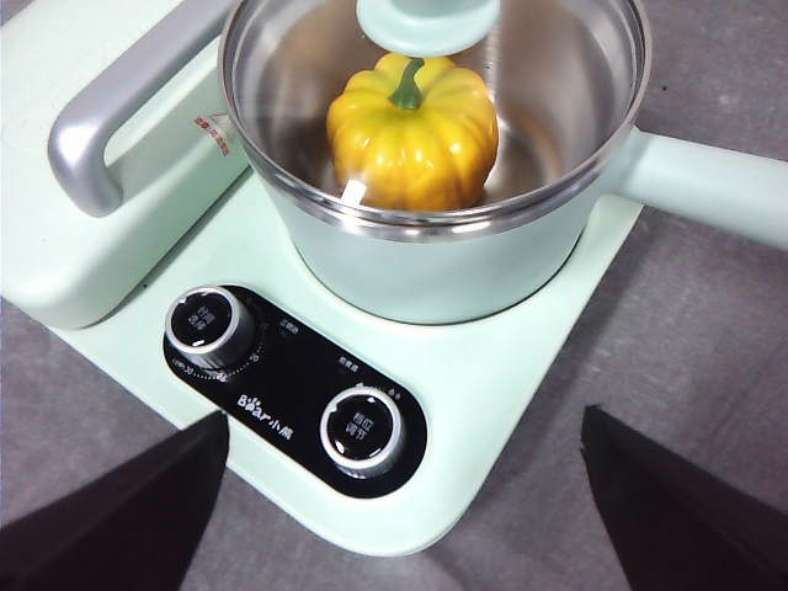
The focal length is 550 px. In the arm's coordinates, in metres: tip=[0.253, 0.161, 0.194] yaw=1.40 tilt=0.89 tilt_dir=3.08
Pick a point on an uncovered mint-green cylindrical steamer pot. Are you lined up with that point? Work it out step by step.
Uncovered mint-green cylindrical steamer pot: at (562, 64)
Where the gripper would land if lowered vertically: (439, 508)
Error right in the image ≈ 0.061 m
Error up in the image ≈ 0.174 m
Image right, in the arm's axes = (cos(yaw), sin(yaw)) = (cos(1.40), sin(1.40)) = (0.170, 0.985)
Image up, in the arm's axes = (-sin(yaw), cos(yaw)) = (-0.985, 0.170)
Move = error right * image right + error up * image up = 0.061 * (0.170, 0.985) + 0.174 * (-0.985, 0.170) = (-0.161, 0.090) m
New position = tip + move = (0.253, 0.161) + (-0.161, 0.090) = (0.092, 0.251) m
Distance to move = sqrt((-0.161)^2 + 0.090^2) = 0.184 m
Lined up (within 0.02 m)? 0.184 >= 0.02, so no
